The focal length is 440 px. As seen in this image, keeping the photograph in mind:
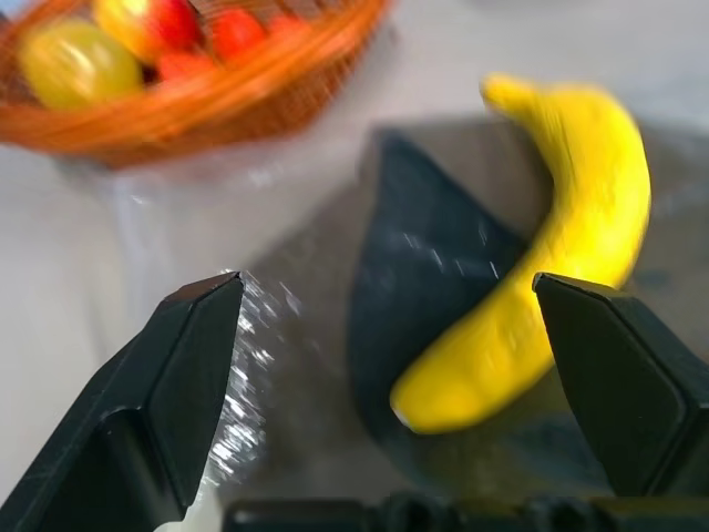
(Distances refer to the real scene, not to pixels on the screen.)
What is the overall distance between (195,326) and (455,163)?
0.14m

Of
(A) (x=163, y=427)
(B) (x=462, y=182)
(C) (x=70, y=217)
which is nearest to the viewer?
(A) (x=163, y=427)

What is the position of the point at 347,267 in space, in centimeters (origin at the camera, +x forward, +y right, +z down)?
(17.2, -0.2, -0.1)

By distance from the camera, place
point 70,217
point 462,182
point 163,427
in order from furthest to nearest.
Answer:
point 70,217
point 462,182
point 163,427

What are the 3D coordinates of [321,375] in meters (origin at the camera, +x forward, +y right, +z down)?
(0.153, -0.011, 0.037)

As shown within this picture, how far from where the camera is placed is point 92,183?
27.5 cm

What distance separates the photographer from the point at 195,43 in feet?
1.00

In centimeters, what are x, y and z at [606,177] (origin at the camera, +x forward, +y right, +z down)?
(14.1, 8.3, -3.0)

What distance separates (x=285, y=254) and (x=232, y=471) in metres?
0.09

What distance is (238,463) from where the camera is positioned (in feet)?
0.47

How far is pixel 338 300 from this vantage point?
166mm

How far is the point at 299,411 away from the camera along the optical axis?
14.8 centimetres

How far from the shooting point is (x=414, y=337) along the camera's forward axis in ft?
0.50

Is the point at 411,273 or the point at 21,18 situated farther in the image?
the point at 21,18

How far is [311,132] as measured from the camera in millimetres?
260

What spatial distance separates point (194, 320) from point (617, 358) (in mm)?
71

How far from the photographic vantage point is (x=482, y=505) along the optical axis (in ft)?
0.17

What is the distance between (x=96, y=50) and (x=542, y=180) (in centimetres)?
26.0

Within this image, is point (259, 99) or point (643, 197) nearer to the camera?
point (643, 197)

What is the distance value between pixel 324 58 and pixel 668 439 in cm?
19.8

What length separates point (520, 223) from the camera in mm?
166

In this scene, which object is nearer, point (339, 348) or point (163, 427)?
point (163, 427)
